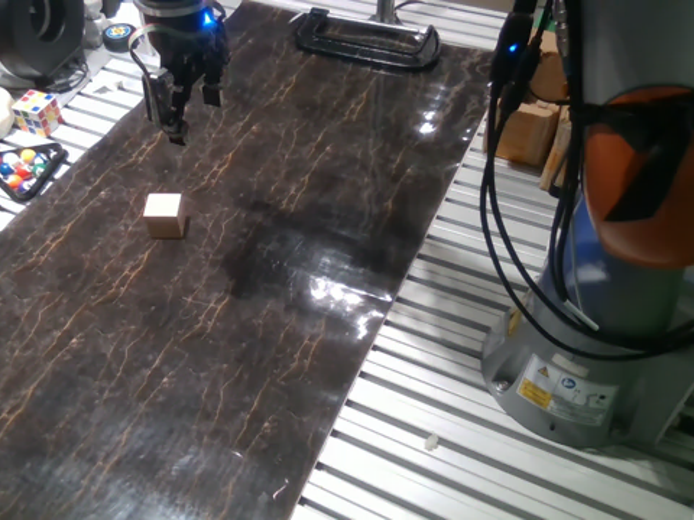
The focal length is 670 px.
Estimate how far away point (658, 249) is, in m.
0.500
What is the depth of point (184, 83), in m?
0.763
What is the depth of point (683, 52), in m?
0.448
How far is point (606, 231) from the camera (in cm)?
52.0
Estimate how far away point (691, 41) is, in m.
0.444
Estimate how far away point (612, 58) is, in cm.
47.4
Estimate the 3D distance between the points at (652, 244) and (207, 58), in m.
0.515
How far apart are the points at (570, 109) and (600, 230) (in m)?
0.099
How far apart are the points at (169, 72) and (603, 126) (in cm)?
45.6
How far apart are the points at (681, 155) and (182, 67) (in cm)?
51.0
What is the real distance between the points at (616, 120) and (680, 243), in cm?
10.3
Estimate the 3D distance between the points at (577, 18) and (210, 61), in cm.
43.3
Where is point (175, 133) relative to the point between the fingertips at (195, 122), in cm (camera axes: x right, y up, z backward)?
-1.8, -2.4, 4.7
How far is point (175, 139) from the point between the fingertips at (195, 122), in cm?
5.6
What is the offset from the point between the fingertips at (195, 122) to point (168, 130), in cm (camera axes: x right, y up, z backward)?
-2.6, -2.1, 5.0
